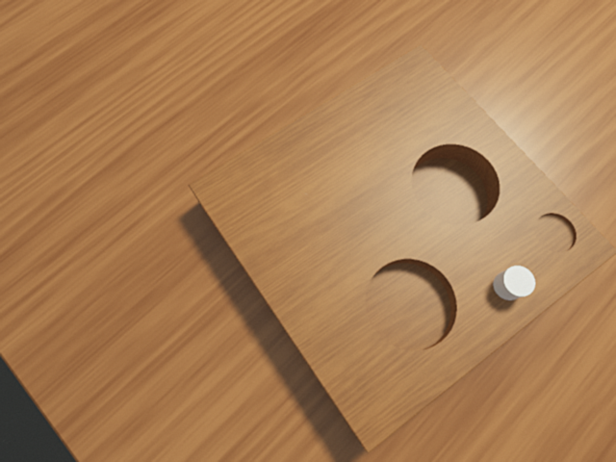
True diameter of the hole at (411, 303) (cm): 5.1
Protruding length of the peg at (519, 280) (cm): 1.4
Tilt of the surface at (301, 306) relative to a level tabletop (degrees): 0
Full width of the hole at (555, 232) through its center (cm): 2.4
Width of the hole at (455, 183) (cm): 5.3
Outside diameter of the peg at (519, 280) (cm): 1.6
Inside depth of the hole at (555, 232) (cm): 0.3
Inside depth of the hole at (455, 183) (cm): 1.9
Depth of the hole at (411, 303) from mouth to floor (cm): 1.1
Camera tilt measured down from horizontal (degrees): 72
